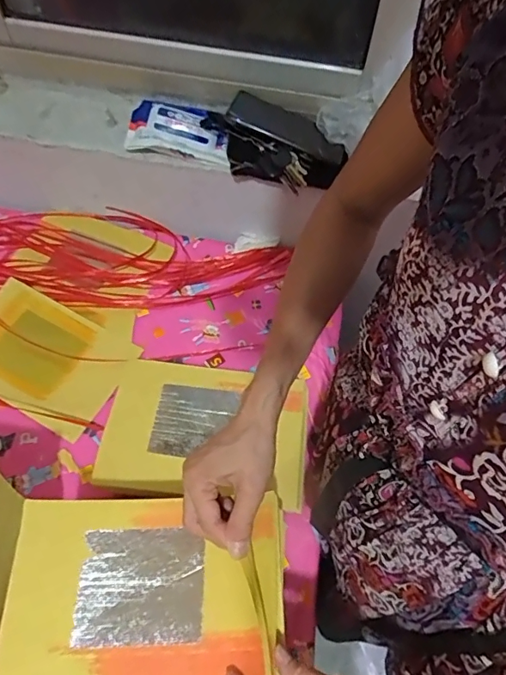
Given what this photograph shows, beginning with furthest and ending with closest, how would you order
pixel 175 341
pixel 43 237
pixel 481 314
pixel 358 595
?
pixel 43 237 > pixel 175 341 > pixel 358 595 > pixel 481 314

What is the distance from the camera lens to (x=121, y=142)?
0.72 metres

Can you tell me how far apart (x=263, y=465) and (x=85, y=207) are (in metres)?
0.60

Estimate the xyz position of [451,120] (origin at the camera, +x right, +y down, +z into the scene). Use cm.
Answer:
(10.1, -11.0, 24.6)

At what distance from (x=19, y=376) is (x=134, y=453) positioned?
21.7 centimetres

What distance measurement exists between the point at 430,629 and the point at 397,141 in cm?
41.9

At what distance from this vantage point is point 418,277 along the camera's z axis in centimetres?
27.3

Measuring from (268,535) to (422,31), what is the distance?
0.39 metres

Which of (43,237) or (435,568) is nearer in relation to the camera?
(435,568)

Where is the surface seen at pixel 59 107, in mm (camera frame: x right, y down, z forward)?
(-290, -345, 742)

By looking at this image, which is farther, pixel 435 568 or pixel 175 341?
pixel 175 341

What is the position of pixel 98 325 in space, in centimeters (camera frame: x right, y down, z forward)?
(-22.7, -1.7, 71.4)

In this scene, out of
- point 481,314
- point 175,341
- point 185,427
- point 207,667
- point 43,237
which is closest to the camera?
point 481,314

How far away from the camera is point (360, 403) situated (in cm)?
44.7

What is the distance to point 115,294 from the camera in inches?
28.79

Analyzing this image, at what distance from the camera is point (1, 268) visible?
0.76 metres

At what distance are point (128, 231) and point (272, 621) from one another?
623mm

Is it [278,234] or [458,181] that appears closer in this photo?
[458,181]

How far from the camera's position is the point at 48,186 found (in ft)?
2.57

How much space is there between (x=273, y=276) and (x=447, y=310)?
50.7 cm

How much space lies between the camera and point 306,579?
1.772ft

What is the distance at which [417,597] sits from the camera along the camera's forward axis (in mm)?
401

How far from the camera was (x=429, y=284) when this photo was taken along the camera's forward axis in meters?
0.26
